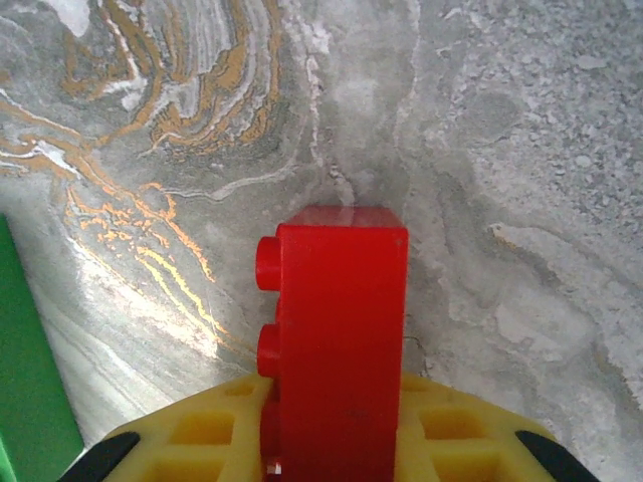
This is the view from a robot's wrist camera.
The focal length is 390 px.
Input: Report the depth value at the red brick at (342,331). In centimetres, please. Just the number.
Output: 6
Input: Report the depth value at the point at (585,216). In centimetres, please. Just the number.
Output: 9
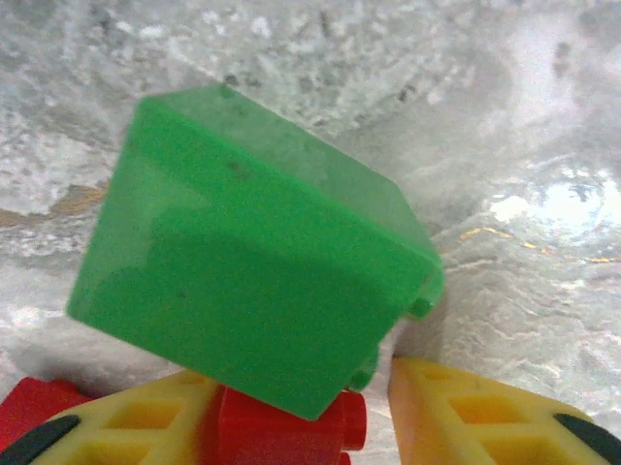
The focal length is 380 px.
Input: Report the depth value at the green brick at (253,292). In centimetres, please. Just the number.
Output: 5
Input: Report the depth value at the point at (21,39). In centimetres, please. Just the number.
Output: 6
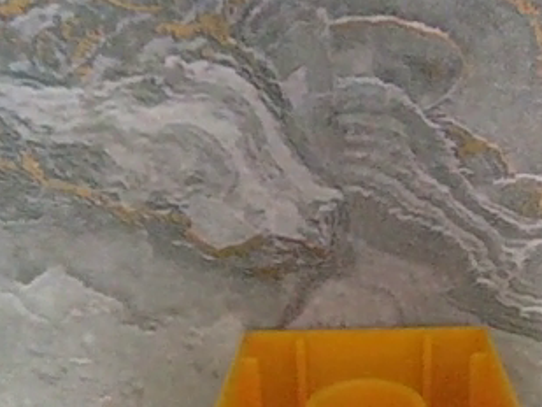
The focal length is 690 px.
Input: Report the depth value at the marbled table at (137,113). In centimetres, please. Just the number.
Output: 9
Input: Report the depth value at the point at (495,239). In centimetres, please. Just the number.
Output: 9
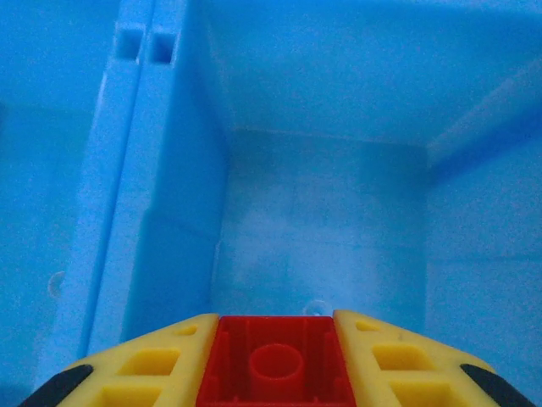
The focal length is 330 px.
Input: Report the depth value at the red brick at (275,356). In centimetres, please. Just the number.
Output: 8
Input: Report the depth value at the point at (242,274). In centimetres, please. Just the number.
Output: 20
